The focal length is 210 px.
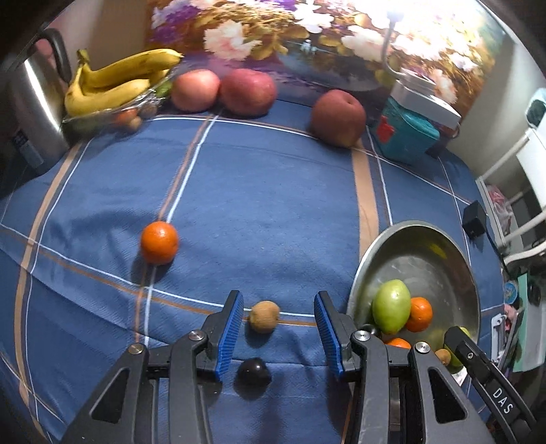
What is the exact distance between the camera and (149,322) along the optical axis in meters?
0.146

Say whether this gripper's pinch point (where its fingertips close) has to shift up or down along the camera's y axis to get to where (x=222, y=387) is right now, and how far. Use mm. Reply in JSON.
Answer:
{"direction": "down", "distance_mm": 87}

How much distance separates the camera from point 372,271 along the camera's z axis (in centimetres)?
18.9

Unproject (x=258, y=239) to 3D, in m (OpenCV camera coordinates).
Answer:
(-0.016, -0.001, 0.191)

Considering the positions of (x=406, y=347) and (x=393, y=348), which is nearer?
(x=393, y=348)

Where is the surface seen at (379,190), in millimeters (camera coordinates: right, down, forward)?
(133, -65, 241)

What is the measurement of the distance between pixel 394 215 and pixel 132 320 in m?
0.303

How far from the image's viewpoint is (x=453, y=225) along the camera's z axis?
0.259 m

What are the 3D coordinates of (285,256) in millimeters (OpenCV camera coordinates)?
(9, 14, 188)

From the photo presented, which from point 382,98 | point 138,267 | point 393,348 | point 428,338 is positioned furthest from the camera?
point 382,98

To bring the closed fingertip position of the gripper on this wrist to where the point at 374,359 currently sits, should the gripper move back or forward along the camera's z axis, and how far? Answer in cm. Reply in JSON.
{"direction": "back", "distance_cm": 6.8}

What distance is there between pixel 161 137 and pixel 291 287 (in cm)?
24.2

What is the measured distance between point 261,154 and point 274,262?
12.9 centimetres

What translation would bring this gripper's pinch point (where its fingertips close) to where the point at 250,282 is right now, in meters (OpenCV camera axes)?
(-0.022, 0.002, 0.046)

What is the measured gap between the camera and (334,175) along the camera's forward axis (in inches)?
9.23

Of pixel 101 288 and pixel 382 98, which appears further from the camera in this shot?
pixel 382 98

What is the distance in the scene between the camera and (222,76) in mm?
246

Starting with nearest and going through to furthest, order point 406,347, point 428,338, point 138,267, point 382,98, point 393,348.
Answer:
point 393,348 → point 406,347 → point 138,267 → point 428,338 → point 382,98

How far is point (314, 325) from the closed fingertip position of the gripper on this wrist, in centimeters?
6.5

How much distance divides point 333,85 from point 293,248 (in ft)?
0.883

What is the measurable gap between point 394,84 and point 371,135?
4.21 inches

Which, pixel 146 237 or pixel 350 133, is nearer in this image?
pixel 146 237

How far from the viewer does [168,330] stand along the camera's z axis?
147 millimetres

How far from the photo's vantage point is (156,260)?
0.495 ft

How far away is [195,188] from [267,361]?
0.178 m

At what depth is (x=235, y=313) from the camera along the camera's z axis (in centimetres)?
9.6

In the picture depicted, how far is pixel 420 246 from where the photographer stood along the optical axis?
0.212 metres
